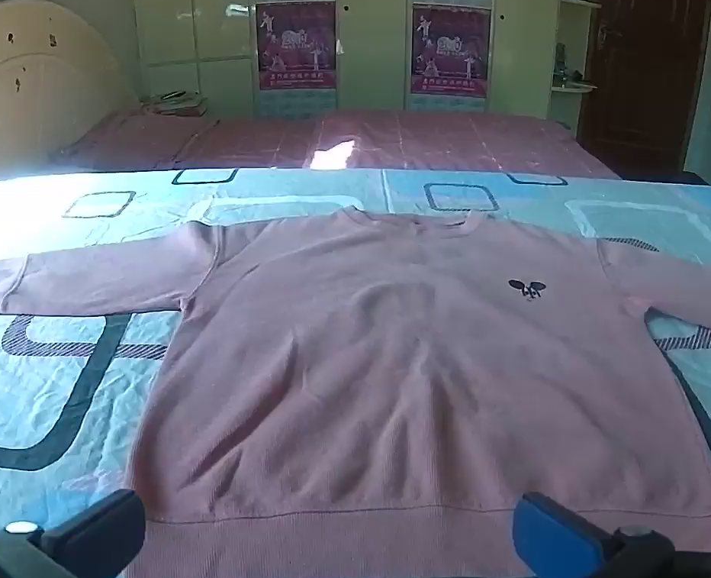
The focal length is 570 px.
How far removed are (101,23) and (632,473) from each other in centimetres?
259.5

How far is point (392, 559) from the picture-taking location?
0.335m

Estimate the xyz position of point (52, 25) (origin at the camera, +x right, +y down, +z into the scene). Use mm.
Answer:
(-1065, -989, 1684)

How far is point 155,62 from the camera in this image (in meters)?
2.679

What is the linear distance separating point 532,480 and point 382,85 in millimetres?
2650

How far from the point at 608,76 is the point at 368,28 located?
158.8 cm

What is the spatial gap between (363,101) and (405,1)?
570mm

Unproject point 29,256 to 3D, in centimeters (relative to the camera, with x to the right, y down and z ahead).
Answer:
(-44.6, -5.6, 69.0)

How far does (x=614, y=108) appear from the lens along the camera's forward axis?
323.8cm

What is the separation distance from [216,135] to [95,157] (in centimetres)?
51.8

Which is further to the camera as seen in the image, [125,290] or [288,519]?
[125,290]

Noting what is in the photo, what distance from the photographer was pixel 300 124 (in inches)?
88.26

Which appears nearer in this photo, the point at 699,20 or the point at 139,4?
the point at 139,4

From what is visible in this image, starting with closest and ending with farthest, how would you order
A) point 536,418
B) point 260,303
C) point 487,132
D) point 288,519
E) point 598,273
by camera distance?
point 288,519 < point 536,418 < point 260,303 < point 598,273 < point 487,132

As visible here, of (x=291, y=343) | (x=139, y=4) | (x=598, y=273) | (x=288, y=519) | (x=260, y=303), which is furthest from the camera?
(x=139, y=4)

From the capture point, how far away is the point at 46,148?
1.750 meters

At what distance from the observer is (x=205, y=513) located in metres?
0.363

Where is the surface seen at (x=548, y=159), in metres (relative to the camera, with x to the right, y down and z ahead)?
(0.626, -0.430, 1.748)

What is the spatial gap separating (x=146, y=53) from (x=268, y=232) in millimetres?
2432

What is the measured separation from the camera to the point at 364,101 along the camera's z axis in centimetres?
280.1

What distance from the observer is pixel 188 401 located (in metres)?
0.465

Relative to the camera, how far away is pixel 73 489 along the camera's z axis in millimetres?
376

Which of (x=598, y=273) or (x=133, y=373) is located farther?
(x=598, y=273)
